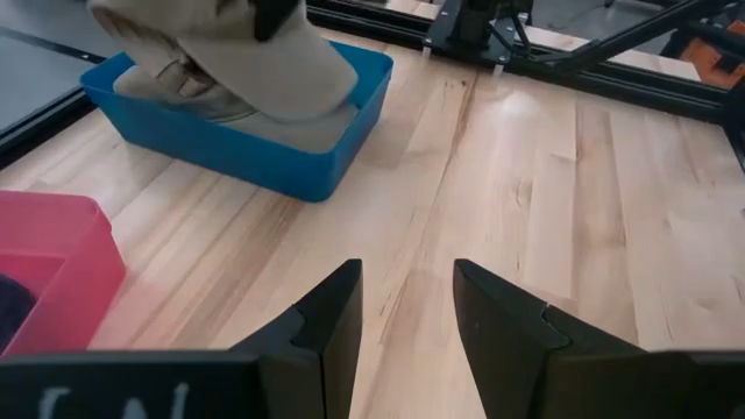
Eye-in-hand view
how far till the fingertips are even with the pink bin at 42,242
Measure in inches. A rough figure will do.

6 inches.

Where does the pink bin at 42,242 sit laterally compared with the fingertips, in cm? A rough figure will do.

Left by 26 centimetres.

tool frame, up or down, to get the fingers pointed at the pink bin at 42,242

Down.

